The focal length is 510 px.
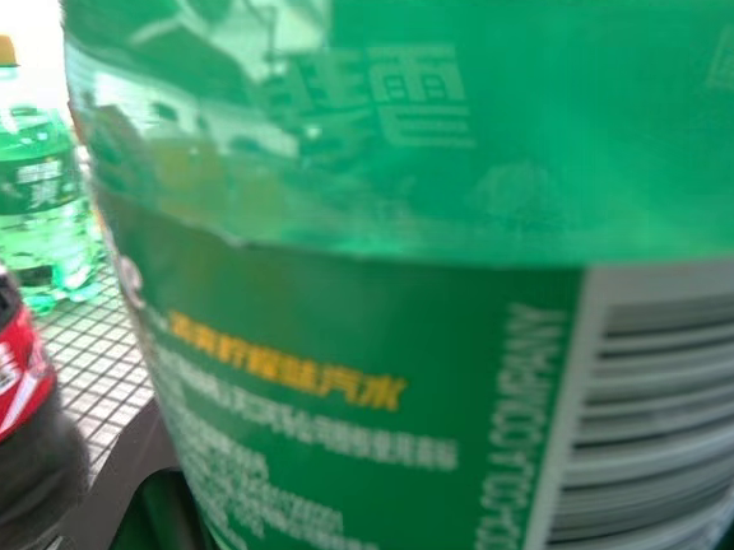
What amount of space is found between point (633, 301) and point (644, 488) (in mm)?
21

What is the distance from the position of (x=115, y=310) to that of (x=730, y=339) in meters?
0.347

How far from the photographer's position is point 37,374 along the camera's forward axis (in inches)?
6.59

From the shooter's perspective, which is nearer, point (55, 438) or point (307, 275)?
point (307, 275)

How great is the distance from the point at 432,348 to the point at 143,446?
0.041 m

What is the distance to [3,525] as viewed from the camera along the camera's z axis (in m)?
0.168

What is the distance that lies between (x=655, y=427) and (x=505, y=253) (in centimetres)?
2.4

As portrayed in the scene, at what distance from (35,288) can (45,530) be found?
0.534ft

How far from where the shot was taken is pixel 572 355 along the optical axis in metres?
0.048

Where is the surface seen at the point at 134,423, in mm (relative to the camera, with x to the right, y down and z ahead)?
(-33, 21, 72)

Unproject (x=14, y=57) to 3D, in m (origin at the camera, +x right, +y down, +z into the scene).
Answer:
(-0.195, -0.120, 0.273)

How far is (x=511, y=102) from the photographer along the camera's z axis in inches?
1.81

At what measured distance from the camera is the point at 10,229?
0.907 feet

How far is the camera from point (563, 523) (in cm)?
5.2

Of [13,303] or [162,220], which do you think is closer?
[162,220]

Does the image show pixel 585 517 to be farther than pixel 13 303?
No

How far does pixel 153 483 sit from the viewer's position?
6.1 cm

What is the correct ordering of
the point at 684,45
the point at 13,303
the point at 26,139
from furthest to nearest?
the point at 26,139 > the point at 13,303 > the point at 684,45

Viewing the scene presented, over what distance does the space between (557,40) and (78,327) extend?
337mm

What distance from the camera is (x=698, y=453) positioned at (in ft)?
0.171

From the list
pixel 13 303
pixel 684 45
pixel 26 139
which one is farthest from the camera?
pixel 26 139

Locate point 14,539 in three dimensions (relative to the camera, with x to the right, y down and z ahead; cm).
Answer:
(-12.4, 9.4, 17.5)

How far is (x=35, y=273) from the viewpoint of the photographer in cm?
29.4
